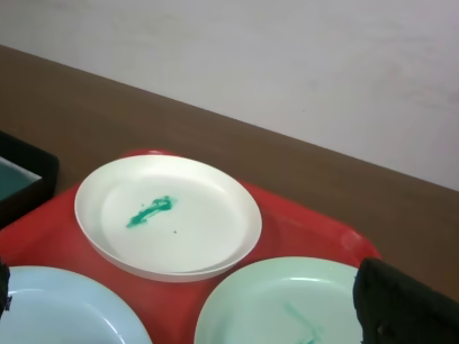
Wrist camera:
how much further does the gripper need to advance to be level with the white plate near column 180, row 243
The approach-axis offset between the TCP and the white plate near column 180, row 243 is 8.2 in.

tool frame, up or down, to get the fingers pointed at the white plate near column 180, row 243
To aim directly at the white plate near column 180, row 243, the end effector must shift, in its own frame, down.

